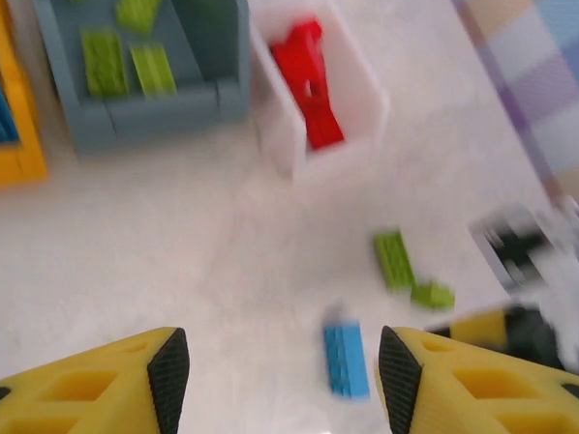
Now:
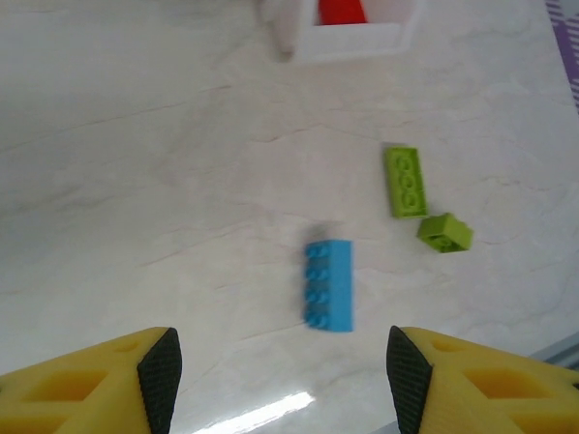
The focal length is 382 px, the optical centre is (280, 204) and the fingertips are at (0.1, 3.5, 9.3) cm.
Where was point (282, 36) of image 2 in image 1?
[280, 161]
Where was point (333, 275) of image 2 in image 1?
[348, 350]
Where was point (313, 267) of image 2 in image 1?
[332, 347]
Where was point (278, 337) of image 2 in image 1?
[313, 409]
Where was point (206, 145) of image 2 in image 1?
[235, 261]
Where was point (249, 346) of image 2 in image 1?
[291, 421]
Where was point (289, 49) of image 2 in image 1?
[288, 171]
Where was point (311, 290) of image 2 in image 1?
[333, 366]
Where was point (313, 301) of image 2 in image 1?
[336, 376]
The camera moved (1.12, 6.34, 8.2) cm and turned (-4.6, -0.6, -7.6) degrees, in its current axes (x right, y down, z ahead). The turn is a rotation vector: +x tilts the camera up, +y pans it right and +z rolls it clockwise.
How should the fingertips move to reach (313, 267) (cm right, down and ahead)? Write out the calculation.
In image 1: (332, 347)
Lens distortion: small
Without the rotation = (332, 347) rotated by (4.6, 0.6, 7.6) degrees = (318, 319)
Parallax in y = 319 - 267 = 52 px
Pixels from centre = 319 - 204 = 115 px
Depth = (focal length * move down - pixels from centre * move ahead) / parallax = (382 * 6.34 - 115 * 8.2) / 52 = (2421.88 - 943) / 52 = 1478.88 / 52 = 28.4 cm
Right of the camera = (x - centre x) * depth / focal length = (313 - 280) * 28.4 / 382 = 2.5 cm
Down from the camera = (y - centre y) * depth / focal length = (267 - 204) * 28.4 / 382 = 4.7 cm
Offset = (right, down, depth) - fingertips = (2.5, 4.7, 28.4) - (0.1, 3.5, 9.3) = (2.4, 1.2, 19.1) cm
Between the fingers? no
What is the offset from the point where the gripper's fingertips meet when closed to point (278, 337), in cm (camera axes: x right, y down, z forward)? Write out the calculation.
In image 1: (313, 409)
Lens distortion: small
Without the rotation = (313, 409) rotated by (4.6, 0.6, 7.6) degrees = (291, 374)
Parallax in y = 374 - 337 = 37 px
Pixels from centre = 374 - 204 = 170 px
Depth = (focal length * move down - pixels from centre * move ahead) / parallax = (382 * 6.34 - 170 * 8.2) / 37 = (2421.88 - 1394) / 37 = 1027.88 / 37 = 27.8 cm
Right of the camera = (x - centre x) * depth / focal length = (278 - 280) * 27.8 / 382 = -0.1 cm
Down from the camera = (y - centre y) * depth / focal length = (337 - 204) * 27.8 / 382 = 9.7 cm
Offset = (right, down, depth) - fingertips = (-0.1, 9.7, 27.8) - (0.1, 3.5, 9.3) = (-0.2, 6.2, 18.5) cm
Between the fingers? no
